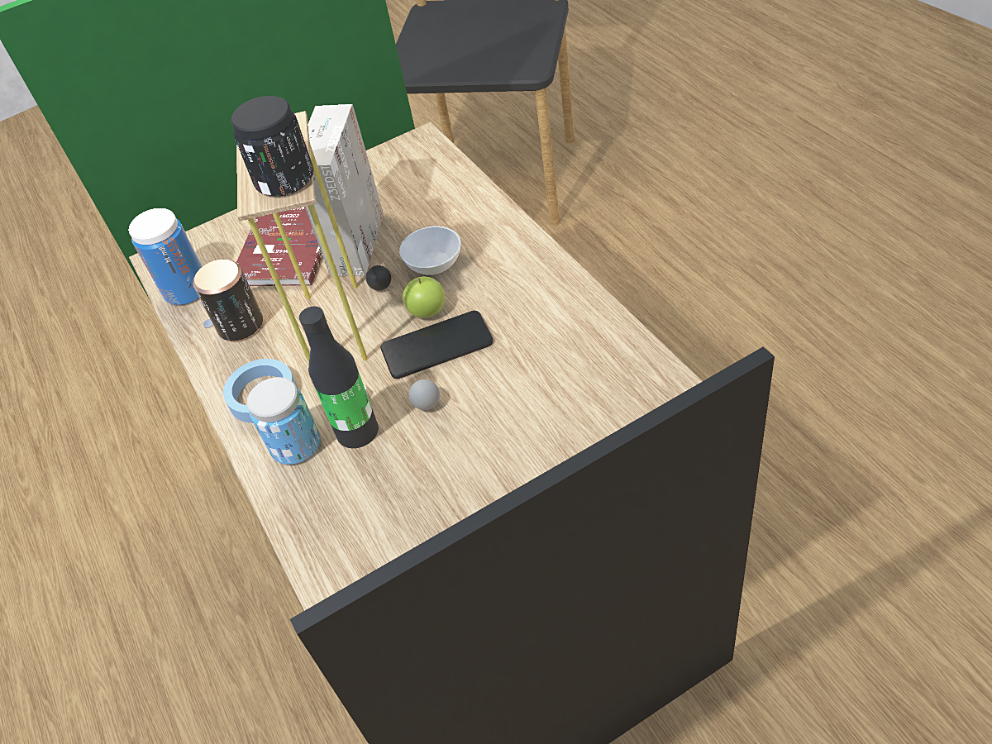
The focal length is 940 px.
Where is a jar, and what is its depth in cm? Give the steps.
Position in the image: (272, 145)
Edge pixels: (255, 98), (287, 194)
Apparent span = √((287 − 255)² + (194 − 98)²) = 101 px
True span ≈ 11.8 cm
Distance = focal length × true span / apparent span = 940 × 11.8 / 101 = 109.8 cm
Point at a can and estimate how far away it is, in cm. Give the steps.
Position in the image: (228, 300)
Edge pixels: (210, 263), (247, 337)
Apparent span = √((247 − 210)² + (337 − 263)²) = 83 px
True span ≈ 12.4 cm
Distance = focal length × true span / apparent span = 940 × 12.4 / 83 = 140.4 cm
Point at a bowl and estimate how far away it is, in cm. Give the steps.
Position in the image: (431, 250)
Edge pixels: (399, 250), (459, 250)
Apparent span = 459 − 399 = 60 px
True span ≈ 9.5 cm
Distance = focal length × true span / apparent span = 940 × 9.5 / 60 = 148.8 cm
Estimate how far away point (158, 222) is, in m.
1.434
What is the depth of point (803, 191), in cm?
257.0
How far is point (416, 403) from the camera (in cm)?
128.6
